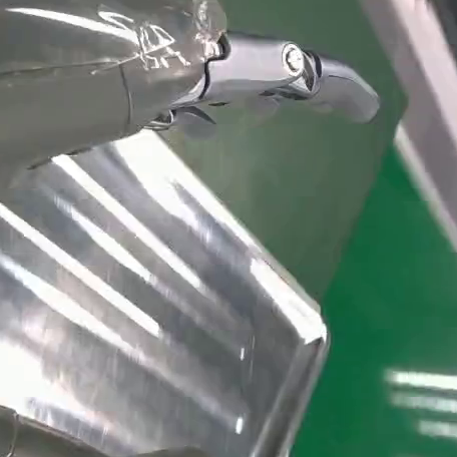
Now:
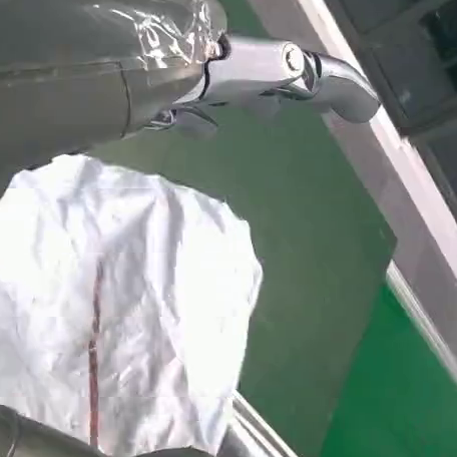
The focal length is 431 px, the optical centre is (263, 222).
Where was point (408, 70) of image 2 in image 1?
out of view
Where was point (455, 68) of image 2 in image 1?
out of view
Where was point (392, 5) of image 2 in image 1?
out of view
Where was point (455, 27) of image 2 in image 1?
out of view
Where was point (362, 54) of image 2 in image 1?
out of view
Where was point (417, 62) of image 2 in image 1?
out of view
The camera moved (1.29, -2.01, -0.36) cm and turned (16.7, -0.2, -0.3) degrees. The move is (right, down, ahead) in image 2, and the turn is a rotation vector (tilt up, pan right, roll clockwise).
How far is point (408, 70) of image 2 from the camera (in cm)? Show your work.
Same point in image 1: out of view, so can't triangulate
Estimated depth: about 243.3 cm
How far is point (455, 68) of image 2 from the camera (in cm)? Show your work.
Same point in image 1: out of view, so can't triangulate
Estimated depth: about 231.7 cm
